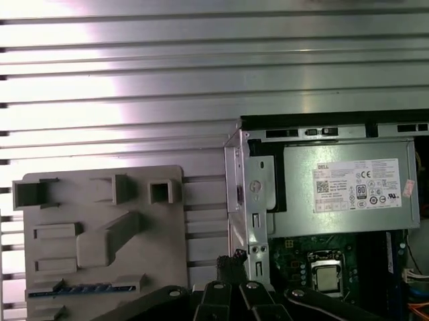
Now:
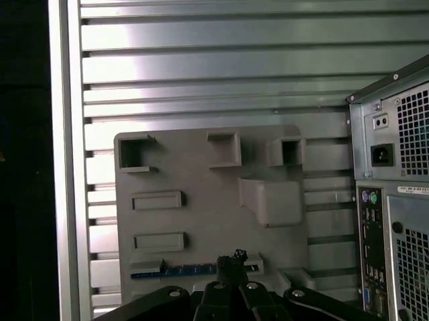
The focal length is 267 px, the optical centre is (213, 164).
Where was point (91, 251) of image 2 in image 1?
[4, 272]
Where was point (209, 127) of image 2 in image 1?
[104, 168]
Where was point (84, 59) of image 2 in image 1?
[2, 110]
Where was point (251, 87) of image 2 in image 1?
[142, 133]
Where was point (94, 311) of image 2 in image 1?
out of view
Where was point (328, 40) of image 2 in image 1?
[210, 91]
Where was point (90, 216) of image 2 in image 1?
[3, 243]
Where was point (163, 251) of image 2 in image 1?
[59, 273]
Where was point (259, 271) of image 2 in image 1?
[136, 290]
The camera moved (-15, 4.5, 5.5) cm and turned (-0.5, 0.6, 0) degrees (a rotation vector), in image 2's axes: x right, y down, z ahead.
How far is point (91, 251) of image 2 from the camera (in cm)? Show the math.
Match in image 1: (4, 272)
Lens distortion: small
Without the rotation = (4, 272) rotated by (0.5, -0.6, 0) degrees = (0, 270)
Parallax in x = 0 − 91 = -91 px
Pixels from centre = 0 − 213 = -213 px
Depth = (focal length × move right − pixels from centre × move ahead) ÷ parallax = (267 × (-15) − (-213) × 5.5) ÷ (-91) = (-4005 − (-1171.5)) ÷ (-91) = -2833.5 ÷ (-91) = 31.1 cm
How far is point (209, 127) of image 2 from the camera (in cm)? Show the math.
Match in image 1: (104, 168)
Lens distortion: small
Without the rotation = (104, 168) rotated by (0.5, -0.6, 0) degrees = (101, 166)
Parallax in x = 101 − 209 = -108 px
Pixels from centre = 101 − 213 = -112 px
Depth = (focal length × move right − pixels from centre × move ahead) ÷ parallax = (267 × (-15) − (-112) × 5.5) ÷ (-108) = (-4005 − (-616)) ÷ (-108) = -3389 ÷ (-108) = 31.4 cm
